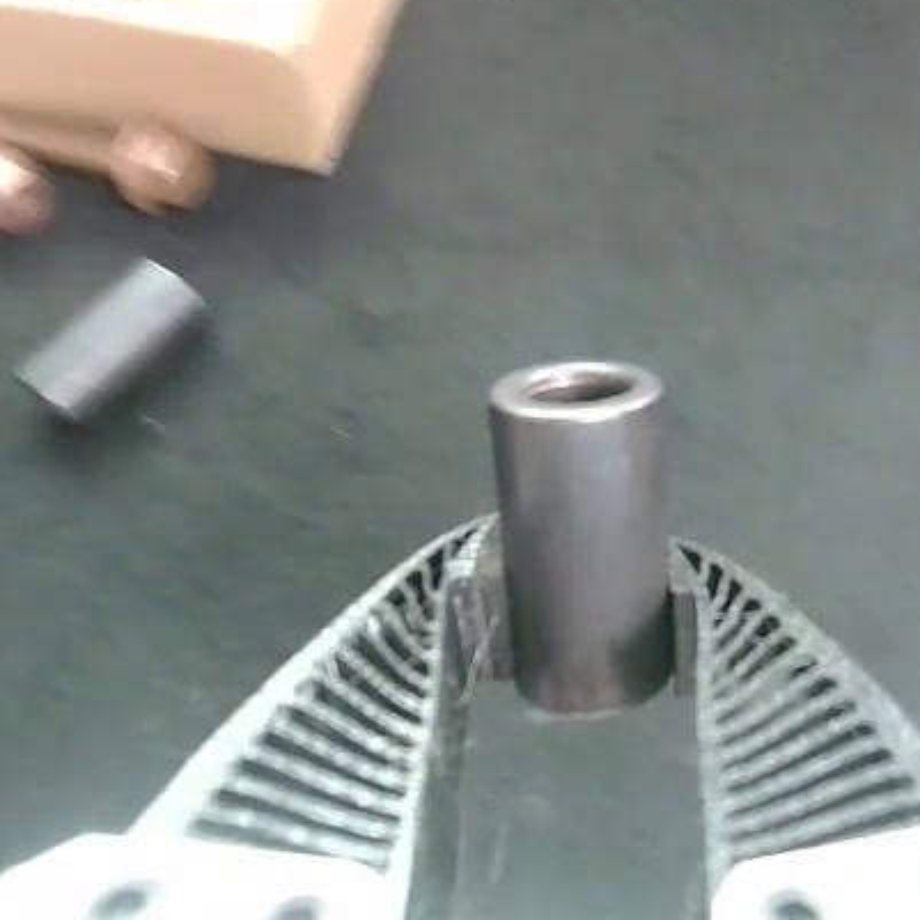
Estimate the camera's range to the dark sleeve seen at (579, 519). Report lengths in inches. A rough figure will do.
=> ~4 in
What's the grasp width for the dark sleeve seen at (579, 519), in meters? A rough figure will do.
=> ~0.02 m
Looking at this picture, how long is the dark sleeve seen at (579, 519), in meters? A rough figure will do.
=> ~0.04 m
